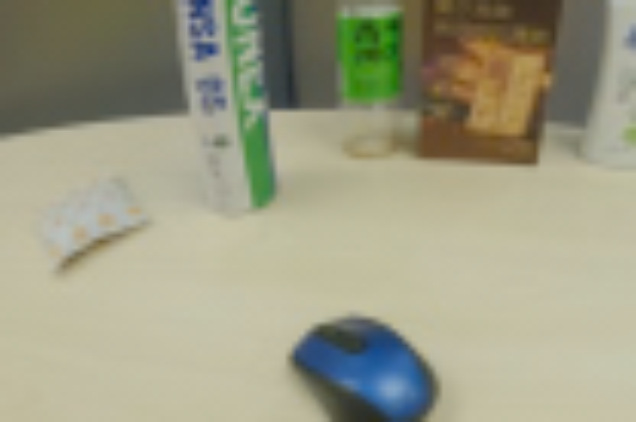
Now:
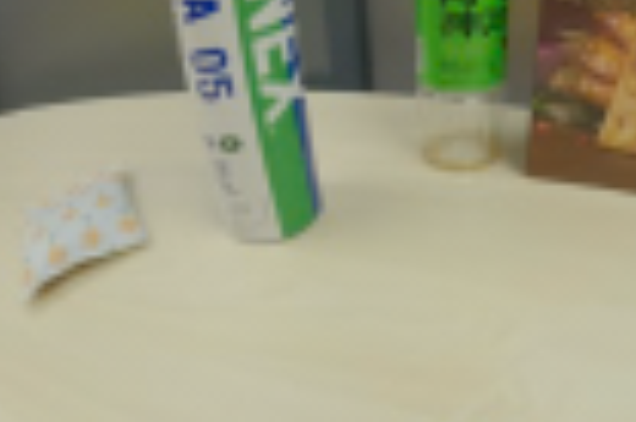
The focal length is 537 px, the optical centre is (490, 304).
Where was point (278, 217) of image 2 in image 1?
[250, 194]
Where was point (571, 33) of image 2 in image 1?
[444, 56]
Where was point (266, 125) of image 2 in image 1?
[245, 129]
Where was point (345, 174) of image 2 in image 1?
[292, 165]
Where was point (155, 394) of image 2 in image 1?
[178, 310]
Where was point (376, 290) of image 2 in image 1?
[323, 234]
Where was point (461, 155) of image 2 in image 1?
[372, 147]
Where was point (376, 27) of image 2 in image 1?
[299, 57]
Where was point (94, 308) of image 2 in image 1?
[116, 268]
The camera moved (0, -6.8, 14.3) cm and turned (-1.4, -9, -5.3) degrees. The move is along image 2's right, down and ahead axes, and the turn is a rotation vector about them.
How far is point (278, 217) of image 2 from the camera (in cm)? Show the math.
Same point in image 1: (250, 194)
Lens distortion: too large to triangulate
Estimated depth ≈ 29.6 cm
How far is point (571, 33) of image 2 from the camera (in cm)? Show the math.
Same point in image 1: (444, 56)
Lens distortion: too large to triangulate
Estimated depth ≈ 28.4 cm
